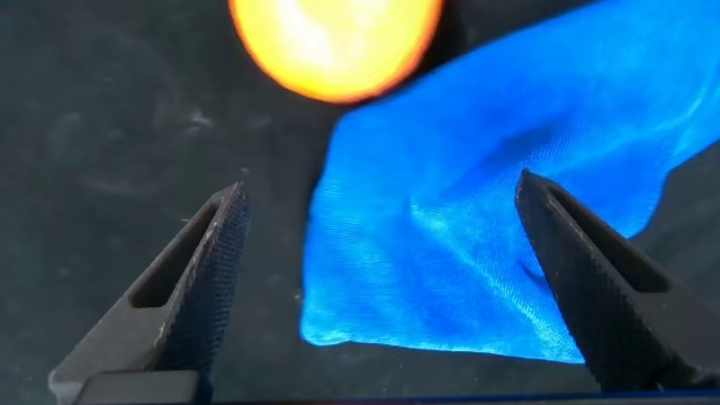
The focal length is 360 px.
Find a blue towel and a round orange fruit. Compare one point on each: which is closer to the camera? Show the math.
Blue towel: pixel (494, 203), depth ≈ 15.1 cm
Round orange fruit: pixel (335, 45), depth ≈ 11.4 cm
Compare the depths: 11.4 < 15.1
Answer: round orange fruit
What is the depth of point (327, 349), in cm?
20.2
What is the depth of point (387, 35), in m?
0.116
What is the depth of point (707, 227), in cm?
20.2
